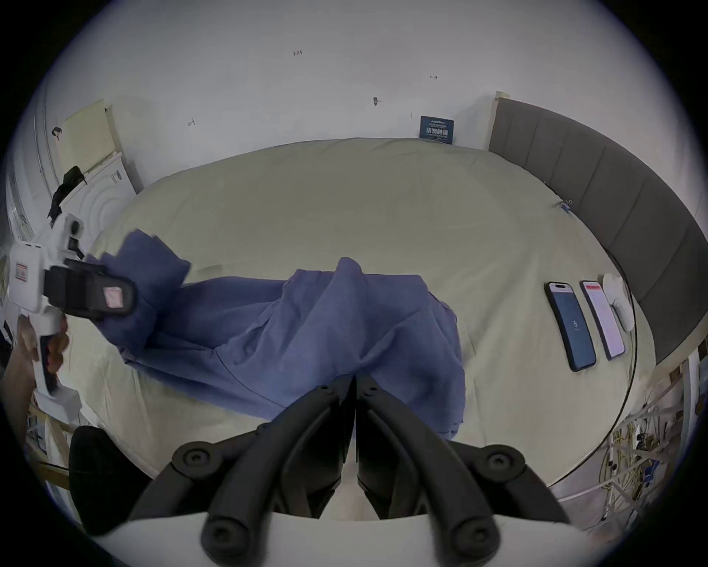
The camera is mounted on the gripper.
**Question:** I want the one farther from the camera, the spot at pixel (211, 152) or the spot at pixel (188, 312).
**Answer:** spot at pixel (211, 152)

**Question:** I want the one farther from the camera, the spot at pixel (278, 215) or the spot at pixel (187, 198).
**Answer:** spot at pixel (187, 198)

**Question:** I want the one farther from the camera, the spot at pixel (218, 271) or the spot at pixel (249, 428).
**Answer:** spot at pixel (218, 271)

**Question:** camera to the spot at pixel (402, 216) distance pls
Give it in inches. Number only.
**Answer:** 14

